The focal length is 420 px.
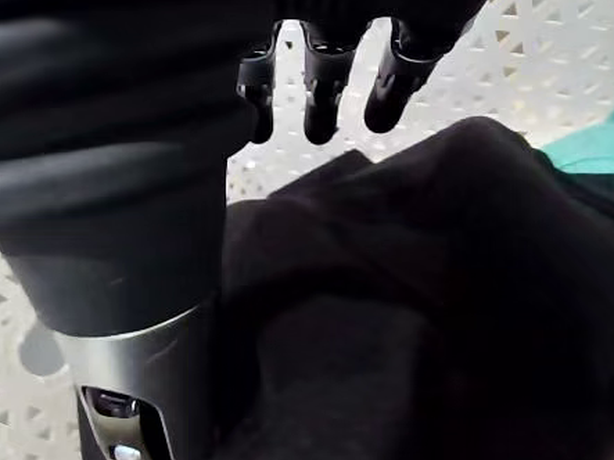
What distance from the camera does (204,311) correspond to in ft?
0.220

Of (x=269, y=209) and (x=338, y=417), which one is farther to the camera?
(x=269, y=209)

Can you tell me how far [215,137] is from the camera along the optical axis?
5.9 centimetres

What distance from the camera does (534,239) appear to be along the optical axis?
0.113 meters

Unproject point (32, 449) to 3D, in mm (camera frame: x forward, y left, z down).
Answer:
(130, 93, 75)

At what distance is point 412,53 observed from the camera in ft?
0.349

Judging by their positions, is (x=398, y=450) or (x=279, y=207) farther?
(x=279, y=207)

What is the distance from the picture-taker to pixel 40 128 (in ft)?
0.157

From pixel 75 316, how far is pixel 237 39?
1.86 inches

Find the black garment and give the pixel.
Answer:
(419,345)

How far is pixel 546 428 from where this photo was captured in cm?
9.0

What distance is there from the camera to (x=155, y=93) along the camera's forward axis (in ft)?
0.171

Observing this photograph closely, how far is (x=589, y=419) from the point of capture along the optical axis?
0.091 m

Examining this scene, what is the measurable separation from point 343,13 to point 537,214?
0.074 meters

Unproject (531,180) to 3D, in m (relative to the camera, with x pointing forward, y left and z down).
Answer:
(0.122, -0.060, -0.013)

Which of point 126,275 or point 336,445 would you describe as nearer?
point 126,275

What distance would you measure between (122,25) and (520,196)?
10.8 centimetres

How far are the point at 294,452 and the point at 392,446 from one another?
19mm
